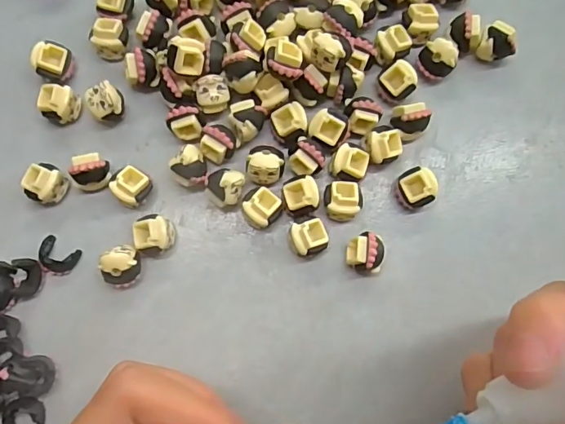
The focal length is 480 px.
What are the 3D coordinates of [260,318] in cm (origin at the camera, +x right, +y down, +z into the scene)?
(-0.9, 4.5, 20.1)

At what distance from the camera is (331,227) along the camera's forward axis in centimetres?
20.6

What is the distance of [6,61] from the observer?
0.219 m

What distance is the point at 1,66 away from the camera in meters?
0.218

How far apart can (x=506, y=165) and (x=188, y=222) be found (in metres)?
0.145

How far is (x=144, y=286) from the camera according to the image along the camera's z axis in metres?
0.203

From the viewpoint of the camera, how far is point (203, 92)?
20.2 cm

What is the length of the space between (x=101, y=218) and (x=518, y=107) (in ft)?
0.638

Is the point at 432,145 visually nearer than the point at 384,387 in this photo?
No

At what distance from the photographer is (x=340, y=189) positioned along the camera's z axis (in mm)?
201

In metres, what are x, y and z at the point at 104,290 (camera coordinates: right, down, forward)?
(-0.075, 0.033, 0.201)

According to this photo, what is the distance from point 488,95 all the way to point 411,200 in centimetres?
6.7

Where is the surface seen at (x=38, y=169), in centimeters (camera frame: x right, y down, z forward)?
(-10.0, -1.8, 19.6)

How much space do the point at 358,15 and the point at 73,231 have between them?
0.154 meters

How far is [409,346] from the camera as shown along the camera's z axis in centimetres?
19.5

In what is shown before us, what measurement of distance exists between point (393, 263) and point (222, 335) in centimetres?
7.9

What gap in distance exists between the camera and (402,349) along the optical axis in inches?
7.70

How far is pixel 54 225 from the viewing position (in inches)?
8.10

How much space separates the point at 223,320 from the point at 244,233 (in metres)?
0.038
